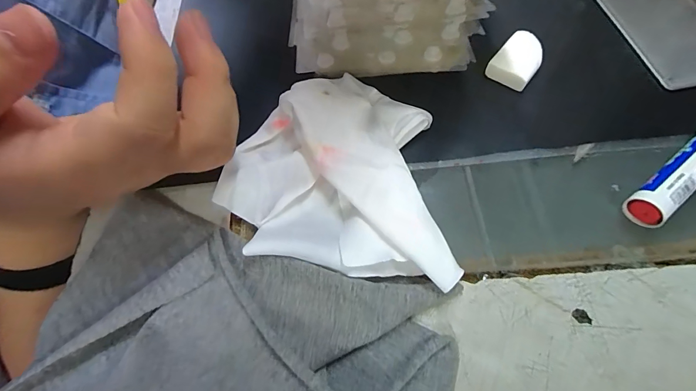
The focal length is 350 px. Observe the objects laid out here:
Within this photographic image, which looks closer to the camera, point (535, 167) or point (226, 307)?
point (226, 307)

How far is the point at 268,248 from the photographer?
157mm

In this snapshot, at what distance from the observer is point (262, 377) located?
133 mm

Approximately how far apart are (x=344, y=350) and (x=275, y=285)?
0.136 ft

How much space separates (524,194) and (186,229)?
178 mm

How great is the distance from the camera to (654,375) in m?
0.14

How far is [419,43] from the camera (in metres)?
0.21

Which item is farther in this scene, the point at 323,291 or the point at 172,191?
the point at 172,191

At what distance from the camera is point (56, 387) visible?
143 millimetres

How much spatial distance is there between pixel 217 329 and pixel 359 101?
130 mm

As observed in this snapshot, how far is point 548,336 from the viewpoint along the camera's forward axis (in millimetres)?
152

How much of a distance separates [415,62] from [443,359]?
0.16 meters

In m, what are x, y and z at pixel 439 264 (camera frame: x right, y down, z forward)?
(0.040, 0.030, 0.153)

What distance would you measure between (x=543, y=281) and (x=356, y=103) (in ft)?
0.41

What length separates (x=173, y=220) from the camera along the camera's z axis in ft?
0.59

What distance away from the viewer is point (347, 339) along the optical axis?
0.15m

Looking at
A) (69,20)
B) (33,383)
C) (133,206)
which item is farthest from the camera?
(69,20)

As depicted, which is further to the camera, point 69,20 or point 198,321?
point 69,20

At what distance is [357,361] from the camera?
14.7 centimetres

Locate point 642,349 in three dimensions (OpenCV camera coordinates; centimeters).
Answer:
(12.3, 6.5, 14.9)

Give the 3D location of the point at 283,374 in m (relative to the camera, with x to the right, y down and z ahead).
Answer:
(-0.025, 0.069, 0.135)

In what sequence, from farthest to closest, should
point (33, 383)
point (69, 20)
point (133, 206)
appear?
point (69, 20)
point (133, 206)
point (33, 383)
